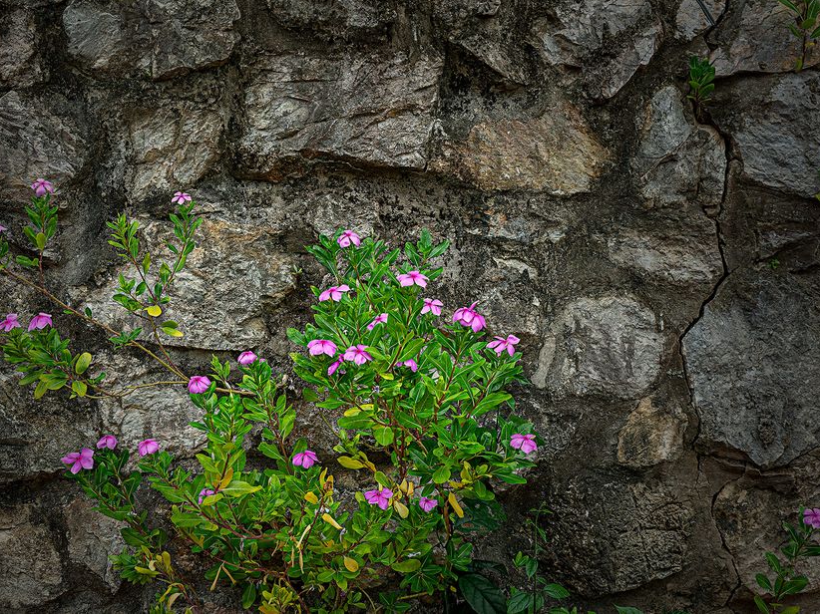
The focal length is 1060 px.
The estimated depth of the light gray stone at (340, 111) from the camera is 5 feet.
